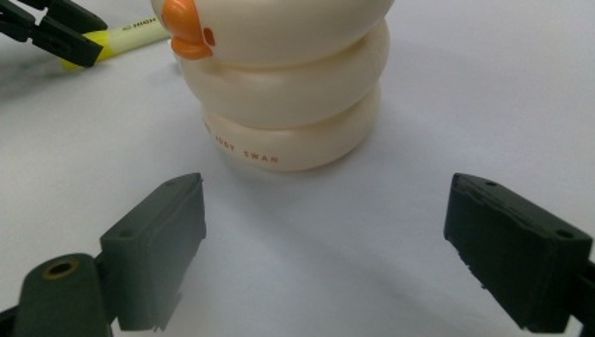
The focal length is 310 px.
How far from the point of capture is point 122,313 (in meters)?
0.066

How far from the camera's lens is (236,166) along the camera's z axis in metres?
0.172

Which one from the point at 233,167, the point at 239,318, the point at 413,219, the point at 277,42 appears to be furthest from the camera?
the point at 233,167

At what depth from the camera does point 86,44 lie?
22.9cm

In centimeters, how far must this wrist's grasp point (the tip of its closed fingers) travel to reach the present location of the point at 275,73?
4.5

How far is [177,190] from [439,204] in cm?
12.0

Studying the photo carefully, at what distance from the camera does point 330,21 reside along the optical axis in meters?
0.099

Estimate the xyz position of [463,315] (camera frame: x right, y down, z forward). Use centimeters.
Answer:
(6.5, 5.7, 11.8)

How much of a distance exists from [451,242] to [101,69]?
0.275 metres

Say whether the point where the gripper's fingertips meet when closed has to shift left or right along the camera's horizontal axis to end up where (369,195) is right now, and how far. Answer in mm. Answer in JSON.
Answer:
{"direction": "right", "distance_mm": 28}

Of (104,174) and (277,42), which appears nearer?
(277,42)

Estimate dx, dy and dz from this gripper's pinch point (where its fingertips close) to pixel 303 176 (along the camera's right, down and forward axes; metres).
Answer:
(-0.005, -0.002, 0.052)

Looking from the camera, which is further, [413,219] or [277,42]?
[413,219]

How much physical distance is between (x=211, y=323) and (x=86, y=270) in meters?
0.078

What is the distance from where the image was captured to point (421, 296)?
123 mm

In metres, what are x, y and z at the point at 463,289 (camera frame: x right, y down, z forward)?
(0.068, 0.050, 0.123)

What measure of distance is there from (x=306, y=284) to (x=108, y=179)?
12.8 centimetres

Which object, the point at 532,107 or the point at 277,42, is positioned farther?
the point at 532,107

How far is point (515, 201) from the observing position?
7.7 cm

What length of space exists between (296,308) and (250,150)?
0.073 metres

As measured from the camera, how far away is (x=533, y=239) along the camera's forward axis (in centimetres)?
6.5

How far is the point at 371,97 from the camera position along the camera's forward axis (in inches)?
6.09

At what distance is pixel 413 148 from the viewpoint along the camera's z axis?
0.170 metres

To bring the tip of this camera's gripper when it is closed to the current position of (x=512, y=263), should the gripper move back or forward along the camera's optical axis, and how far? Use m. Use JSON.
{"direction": "back", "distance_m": 0.041}

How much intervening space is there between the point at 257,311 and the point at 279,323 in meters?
0.011

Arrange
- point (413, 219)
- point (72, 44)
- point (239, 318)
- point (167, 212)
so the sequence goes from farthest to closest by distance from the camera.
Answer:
1. point (72, 44)
2. point (413, 219)
3. point (239, 318)
4. point (167, 212)

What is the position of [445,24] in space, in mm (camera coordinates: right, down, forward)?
(119, -115, 244)
